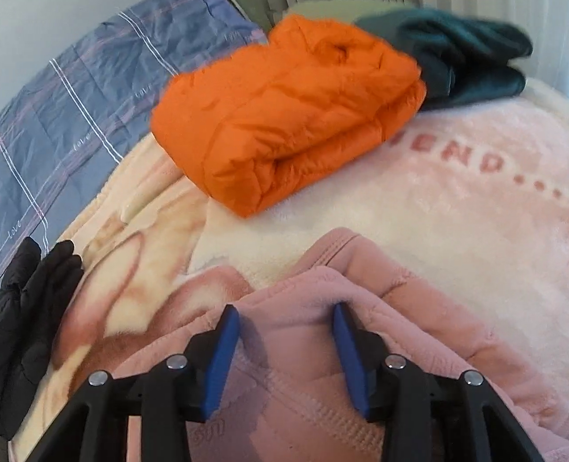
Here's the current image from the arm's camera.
Which one is closer to the lens, the spot at pixel (507, 337) or the spot at pixel (55, 303), in this image? Return JSON.
Answer:
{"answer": "spot at pixel (507, 337)"}
How far away does the spot at pixel (238, 404) sit from the point where this was shot, in m? Return JSON.
Answer:
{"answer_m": 0.098}
Let me know the depth of the spot at pixel (72, 262). Measure in m. Return JSON.
Answer:
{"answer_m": 0.349}
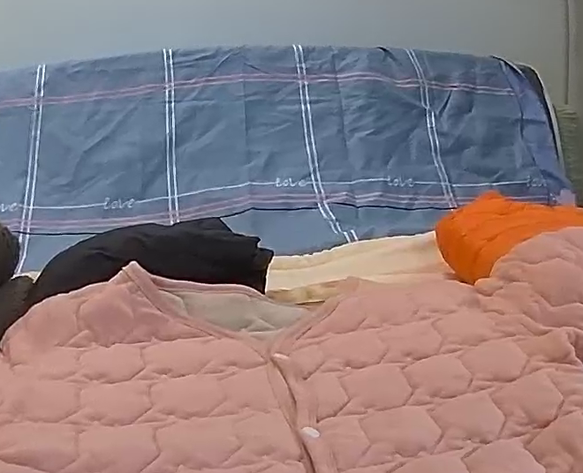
Which one is closer to the lens, the spot at pixel (529, 43) or the spot at pixel (3, 450), in this image? Return JSON.
Answer:
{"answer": "spot at pixel (3, 450)"}
How far away does the spot at pixel (570, 234) sit from the point where this was shot, in m? Return JSON.
Answer:
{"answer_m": 0.489}
Let me know the depth of the spot at pixel (412, 168). Measure in m. Return JSON.
Answer:
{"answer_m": 1.234}
